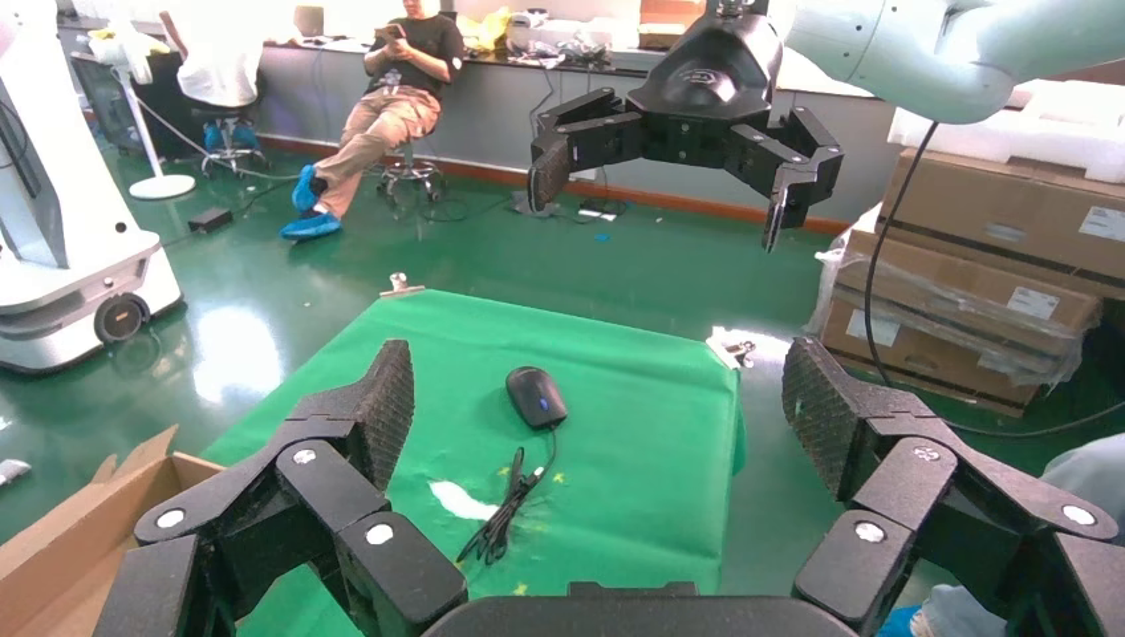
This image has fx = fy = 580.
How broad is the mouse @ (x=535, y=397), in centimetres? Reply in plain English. In reality, the mouse @ (x=535, y=397) is 6.3 centimetres wide.
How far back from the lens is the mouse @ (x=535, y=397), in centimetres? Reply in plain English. The mouse @ (x=535, y=397) is at a depth of 75.7 centimetres.
